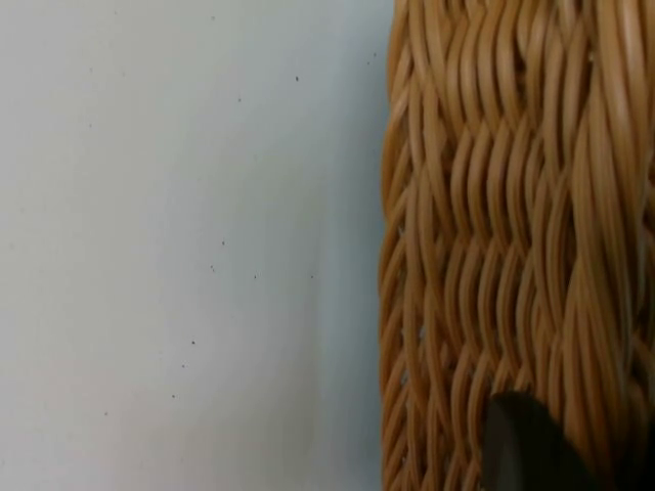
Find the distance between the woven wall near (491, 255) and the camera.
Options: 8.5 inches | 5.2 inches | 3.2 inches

5.2 inches

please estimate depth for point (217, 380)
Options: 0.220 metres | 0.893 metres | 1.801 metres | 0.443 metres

0.220 metres

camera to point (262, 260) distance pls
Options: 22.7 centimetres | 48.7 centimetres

22.7 centimetres

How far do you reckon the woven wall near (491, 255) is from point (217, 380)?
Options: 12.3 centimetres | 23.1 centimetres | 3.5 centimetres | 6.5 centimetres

12.3 centimetres

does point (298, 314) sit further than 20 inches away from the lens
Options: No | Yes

No

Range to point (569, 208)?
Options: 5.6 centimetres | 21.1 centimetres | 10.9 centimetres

10.9 centimetres

